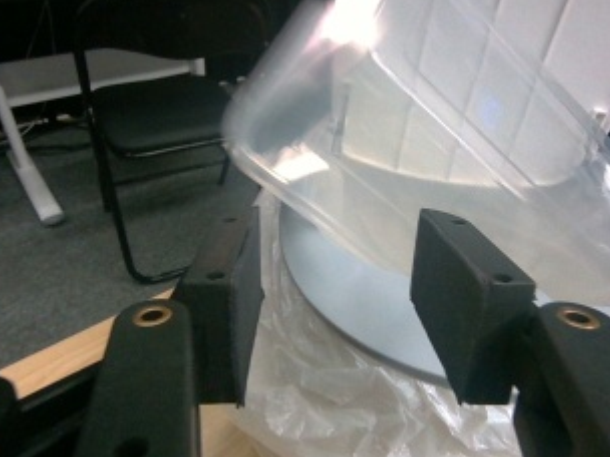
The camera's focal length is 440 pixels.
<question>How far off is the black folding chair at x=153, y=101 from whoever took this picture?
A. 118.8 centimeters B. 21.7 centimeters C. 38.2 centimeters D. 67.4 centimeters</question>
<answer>A</answer>
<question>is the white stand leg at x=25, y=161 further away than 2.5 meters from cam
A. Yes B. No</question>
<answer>B</answer>
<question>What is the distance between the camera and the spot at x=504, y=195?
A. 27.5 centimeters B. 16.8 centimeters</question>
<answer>A</answer>
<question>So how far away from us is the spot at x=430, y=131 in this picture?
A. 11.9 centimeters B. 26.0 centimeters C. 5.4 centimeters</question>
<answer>B</answer>
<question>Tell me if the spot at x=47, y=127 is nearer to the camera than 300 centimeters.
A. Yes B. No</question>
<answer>A</answer>
